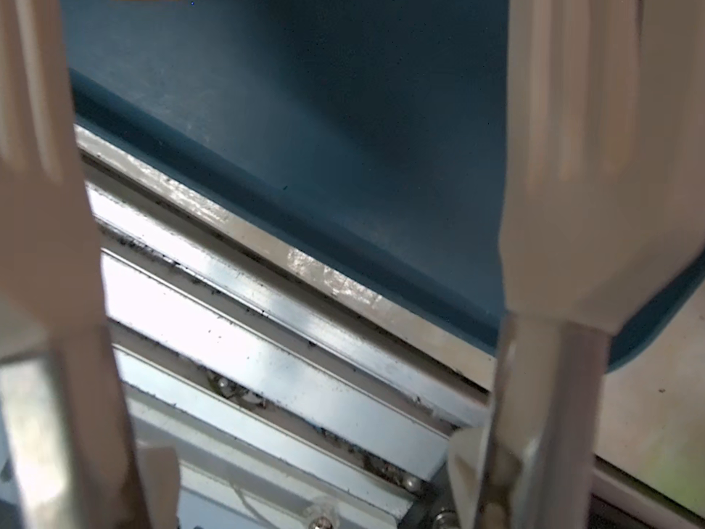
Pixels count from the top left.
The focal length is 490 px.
Which one is closer up, the surface at (283, 186) or the surface at (347, 405)? -> the surface at (283, 186)
What depth does the camera see the surface at (446, 463) at? -> Looks like 8.4 inches.
Using depth, how far is the surface at (347, 405) from the tray at pixel (336, 91)? -> Around 4.5 inches, point to point.
